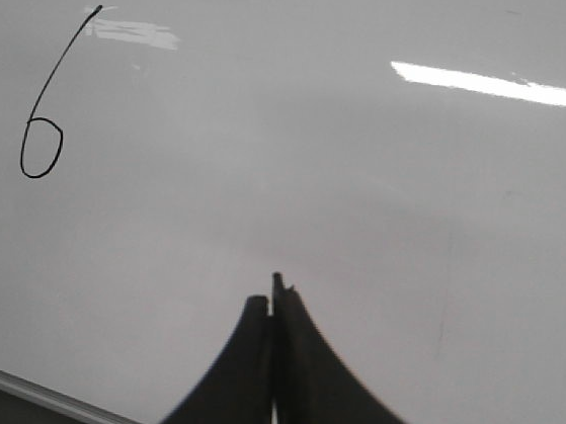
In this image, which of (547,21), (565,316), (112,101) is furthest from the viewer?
(112,101)

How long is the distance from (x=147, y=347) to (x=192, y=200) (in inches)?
4.91

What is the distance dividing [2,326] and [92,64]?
0.239 metres

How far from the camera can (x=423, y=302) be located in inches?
12.58

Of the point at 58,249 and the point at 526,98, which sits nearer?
the point at 526,98

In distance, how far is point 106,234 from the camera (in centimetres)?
37.8

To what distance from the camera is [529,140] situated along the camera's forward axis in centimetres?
28.6

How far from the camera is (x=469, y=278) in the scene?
30.9cm

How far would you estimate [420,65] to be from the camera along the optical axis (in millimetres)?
294

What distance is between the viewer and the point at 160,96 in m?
0.345

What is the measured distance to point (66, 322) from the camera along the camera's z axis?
0.404m

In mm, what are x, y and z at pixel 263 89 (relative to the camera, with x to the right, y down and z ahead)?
(-13, -80, 324)

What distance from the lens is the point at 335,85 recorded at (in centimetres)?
31.0

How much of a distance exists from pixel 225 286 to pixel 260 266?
0.032 m

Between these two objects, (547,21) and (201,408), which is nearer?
(201,408)

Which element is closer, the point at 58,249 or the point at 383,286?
the point at 383,286

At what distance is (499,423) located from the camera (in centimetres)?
32.0

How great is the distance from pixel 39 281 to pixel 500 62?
14.54 inches

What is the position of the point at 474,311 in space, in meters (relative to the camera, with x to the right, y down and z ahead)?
(0.116, 0.060, 0.312)

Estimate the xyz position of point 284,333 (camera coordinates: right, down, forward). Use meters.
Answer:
(0.000, 0.023, 0.094)

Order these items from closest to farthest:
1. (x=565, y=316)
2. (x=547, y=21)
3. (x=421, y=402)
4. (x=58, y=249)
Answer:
(x=547, y=21), (x=565, y=316), (x=421, y=402), (x=58, y=249)

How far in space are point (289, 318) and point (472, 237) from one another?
23.3cm

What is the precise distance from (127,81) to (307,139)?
0.138m
